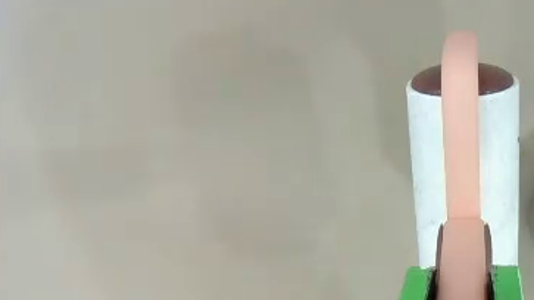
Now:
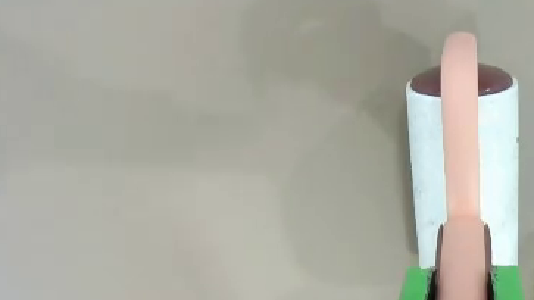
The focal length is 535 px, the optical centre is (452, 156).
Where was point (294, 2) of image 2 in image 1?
[236, 37]
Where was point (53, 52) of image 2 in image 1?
[100, 123]
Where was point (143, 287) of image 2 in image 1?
[202, 264]
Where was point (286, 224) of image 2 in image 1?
[284, 193]
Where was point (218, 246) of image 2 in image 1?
[243, 221]
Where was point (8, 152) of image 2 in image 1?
[92, 195]
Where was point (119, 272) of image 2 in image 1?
[184, 257]
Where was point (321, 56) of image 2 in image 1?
[267, 67]
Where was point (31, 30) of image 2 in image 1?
[83, 114]
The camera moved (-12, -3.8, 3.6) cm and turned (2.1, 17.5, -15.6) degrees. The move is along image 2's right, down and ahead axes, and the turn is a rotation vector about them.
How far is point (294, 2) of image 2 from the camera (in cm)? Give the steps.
Same point in image 1: (236, 37)
Lens distortion: too large to triangulate
Depth by eye ≈ 20.8 cm
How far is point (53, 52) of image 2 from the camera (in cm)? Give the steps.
Same point in image 1: (100, 123)
Lens distortion: too large to triangulate
Depth by eye ≈ 17.1 cm
